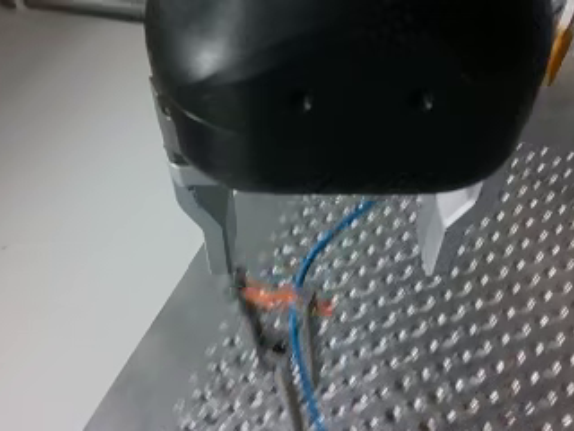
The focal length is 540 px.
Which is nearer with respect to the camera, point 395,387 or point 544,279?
point 395,387

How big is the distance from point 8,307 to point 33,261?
5.43 inches

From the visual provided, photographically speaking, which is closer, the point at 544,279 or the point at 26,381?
the point at 544,279

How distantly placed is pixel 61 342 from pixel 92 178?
0.513 meters

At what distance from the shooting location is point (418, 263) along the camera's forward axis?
38.8 cm

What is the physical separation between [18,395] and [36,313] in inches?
7.88

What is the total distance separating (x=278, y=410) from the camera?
32.8cm

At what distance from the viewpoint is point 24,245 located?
55.18 inches

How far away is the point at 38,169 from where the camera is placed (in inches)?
62.69

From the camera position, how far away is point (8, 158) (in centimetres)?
163.7

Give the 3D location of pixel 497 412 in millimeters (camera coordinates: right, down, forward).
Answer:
(122, 113, 312)

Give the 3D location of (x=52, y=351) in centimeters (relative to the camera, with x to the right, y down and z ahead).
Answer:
(-51.6, 29.9, 119.8)

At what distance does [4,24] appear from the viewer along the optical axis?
2183mm

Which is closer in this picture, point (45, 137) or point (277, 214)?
point (277, 214)

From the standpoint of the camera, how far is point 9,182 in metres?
1.567

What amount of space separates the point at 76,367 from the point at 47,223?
1.477ft

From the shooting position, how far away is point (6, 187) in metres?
1.552

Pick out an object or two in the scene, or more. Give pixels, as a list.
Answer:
- post (311, 340)
